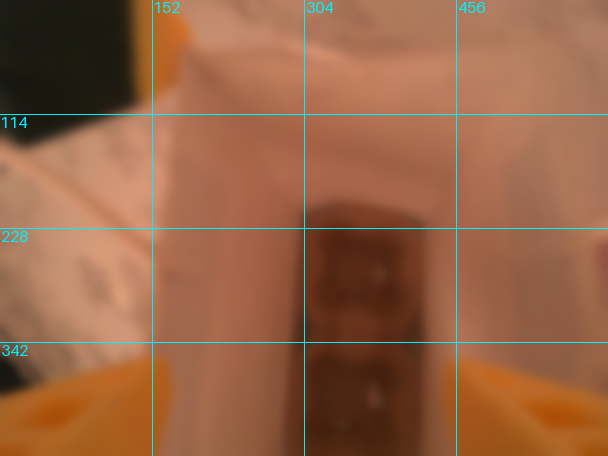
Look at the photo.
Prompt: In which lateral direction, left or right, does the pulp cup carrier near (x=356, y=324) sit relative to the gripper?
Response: I'd say right.

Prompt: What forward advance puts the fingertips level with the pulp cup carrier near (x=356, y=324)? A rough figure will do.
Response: About 0.17 m along the axis.

